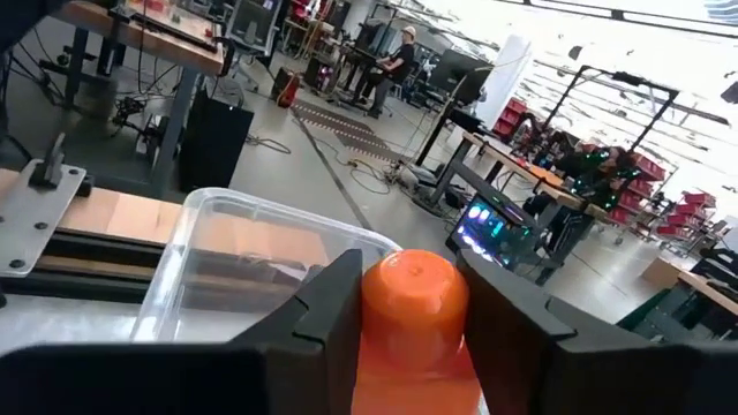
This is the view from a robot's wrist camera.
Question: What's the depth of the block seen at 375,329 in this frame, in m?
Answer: Approx. 0.087 m.

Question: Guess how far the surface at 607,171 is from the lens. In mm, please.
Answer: Approx. 2939 mm.

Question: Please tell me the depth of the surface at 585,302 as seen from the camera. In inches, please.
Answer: Approx. 120.1 in.

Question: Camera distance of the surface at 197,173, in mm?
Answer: Approx. 1956 mm.

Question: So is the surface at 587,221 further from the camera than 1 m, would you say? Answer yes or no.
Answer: Yes.

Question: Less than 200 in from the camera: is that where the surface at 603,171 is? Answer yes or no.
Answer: Yes.

